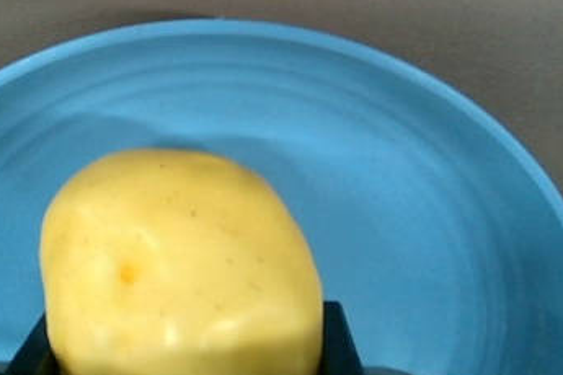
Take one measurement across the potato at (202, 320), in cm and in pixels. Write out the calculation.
Physical span ≈ 5.7 cm
Opposite edges: (46, 320), (320, 320)
Span in pixels = 320 − 46 = 274 px
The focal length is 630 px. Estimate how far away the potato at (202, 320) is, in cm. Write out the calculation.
Depth = focal length × physical span ÷ span in pixels = 630 × 5.7 ÷ 274 = 13.1 cm
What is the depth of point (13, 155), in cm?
15.6
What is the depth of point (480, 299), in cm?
17.0
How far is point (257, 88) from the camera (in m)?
0.15
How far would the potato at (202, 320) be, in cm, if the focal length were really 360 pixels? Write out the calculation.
Depth = focal length × physical span ÷ span in pixels = 360 × 5.7 ÷ 274 = 7.5 cm
